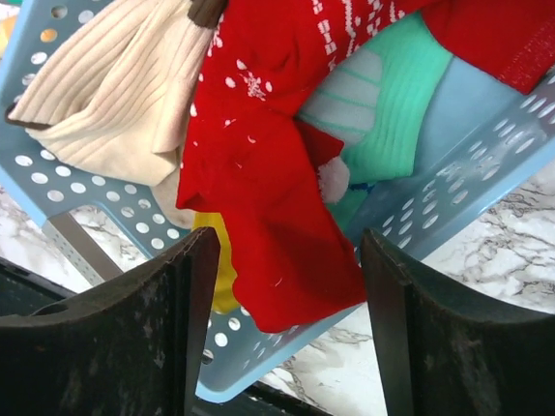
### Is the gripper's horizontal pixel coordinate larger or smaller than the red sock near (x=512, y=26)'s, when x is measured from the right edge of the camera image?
larger

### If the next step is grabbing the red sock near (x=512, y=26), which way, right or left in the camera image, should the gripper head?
right

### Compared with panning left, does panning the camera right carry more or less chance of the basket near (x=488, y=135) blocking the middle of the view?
more

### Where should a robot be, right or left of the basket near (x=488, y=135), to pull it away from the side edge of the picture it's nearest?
left

